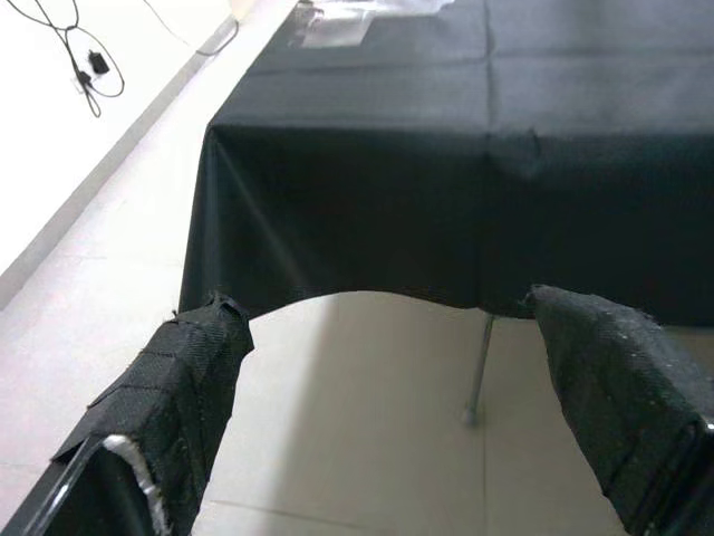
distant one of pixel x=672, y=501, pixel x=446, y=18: Pixel x=446, y=18.
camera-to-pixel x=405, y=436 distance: 845 millimetres.
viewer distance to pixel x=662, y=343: 71 millimetres.
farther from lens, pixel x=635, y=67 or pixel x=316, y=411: Pixel x=316, y=411.
